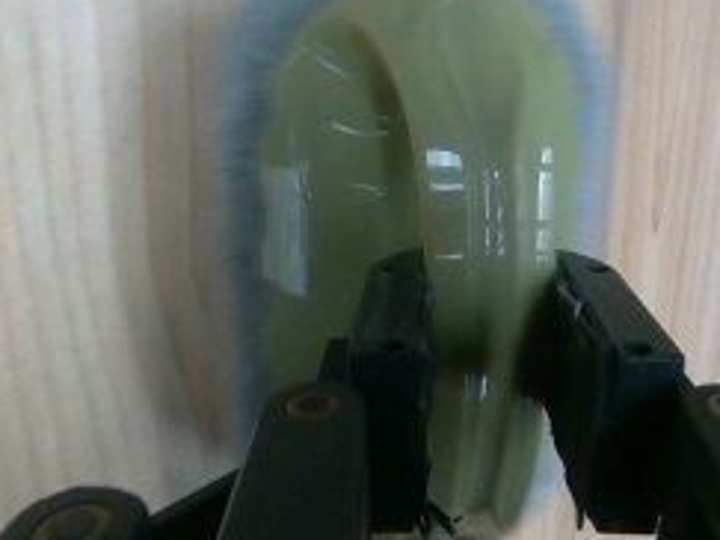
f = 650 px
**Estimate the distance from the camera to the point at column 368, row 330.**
0.080 m

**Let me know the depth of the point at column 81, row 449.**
0.149 m

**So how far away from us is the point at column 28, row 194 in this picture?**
0.134 m

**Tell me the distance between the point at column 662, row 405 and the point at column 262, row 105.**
0.111 m

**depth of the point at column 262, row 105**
0.151 m

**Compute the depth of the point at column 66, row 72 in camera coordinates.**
0.133 m

